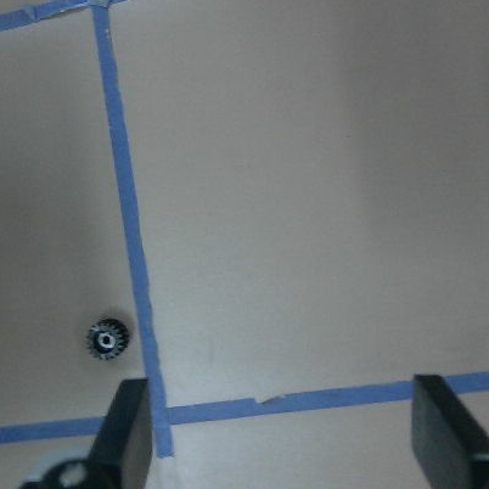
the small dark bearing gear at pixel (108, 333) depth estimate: 31 cm
